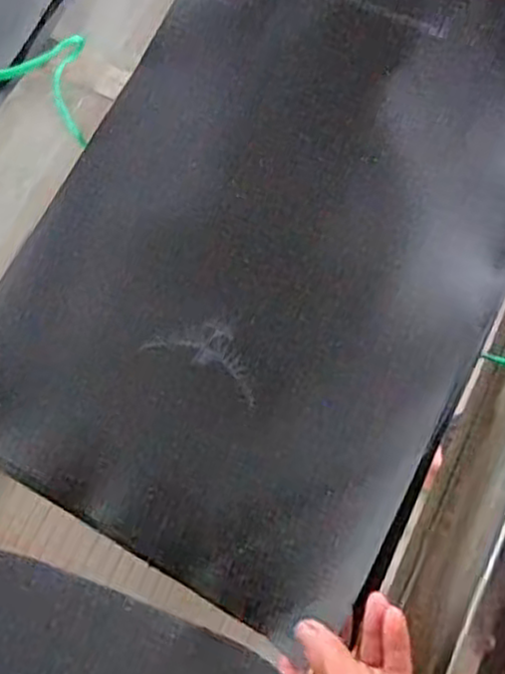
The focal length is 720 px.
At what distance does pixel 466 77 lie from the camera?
1.787ft

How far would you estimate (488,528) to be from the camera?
0.51 metres

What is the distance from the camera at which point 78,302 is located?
509mm

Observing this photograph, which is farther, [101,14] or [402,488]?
[101,14]

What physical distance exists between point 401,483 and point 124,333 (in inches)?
8.35

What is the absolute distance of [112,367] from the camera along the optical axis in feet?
1.67

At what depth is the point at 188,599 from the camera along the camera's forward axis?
1.610ft

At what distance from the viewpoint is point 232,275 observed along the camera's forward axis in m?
0.54

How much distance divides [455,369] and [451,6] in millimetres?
278

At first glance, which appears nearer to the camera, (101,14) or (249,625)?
(249,625)

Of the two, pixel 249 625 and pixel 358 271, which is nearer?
pixel 249 625

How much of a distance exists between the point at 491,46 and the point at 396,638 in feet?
1.36

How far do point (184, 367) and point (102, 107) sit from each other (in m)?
0.22

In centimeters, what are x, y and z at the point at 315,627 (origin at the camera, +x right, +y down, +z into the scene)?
(3.5, 16.7, 46.0)

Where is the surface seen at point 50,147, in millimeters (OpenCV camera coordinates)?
(-164, -152, 552)

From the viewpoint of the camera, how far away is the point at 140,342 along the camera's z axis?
51.2 centimetres

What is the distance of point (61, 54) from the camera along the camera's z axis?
53.4 cm

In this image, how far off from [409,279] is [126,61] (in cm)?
28.3

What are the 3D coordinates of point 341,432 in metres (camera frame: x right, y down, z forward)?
(0.059, 0.062, 0.510)

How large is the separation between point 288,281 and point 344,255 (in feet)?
0.16

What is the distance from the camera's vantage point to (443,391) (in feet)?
1.69
